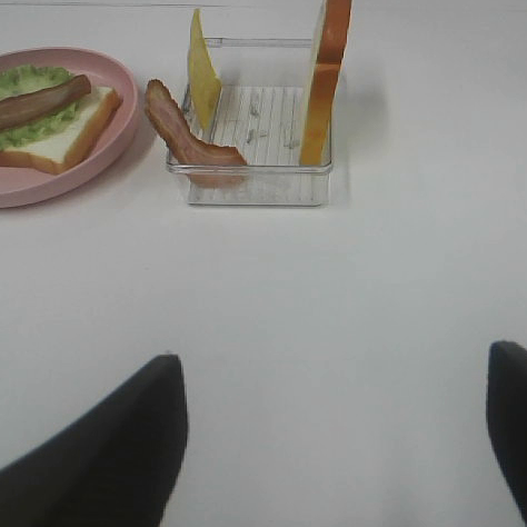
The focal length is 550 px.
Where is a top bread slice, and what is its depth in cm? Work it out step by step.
Pixel: (332, 26)
Edges: (310, 77), (337, 82)
Apparent span = sqrt((337 - 310)^2 + (82 - 77)^2) = 27 px
True span: about 2.1 cm
Depth = focal length * true span / apparent span = 550 * 2.1 / 27 = 42.8 cm
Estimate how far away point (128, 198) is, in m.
0.476
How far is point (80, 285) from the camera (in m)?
0.417
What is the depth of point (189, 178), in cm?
44.5
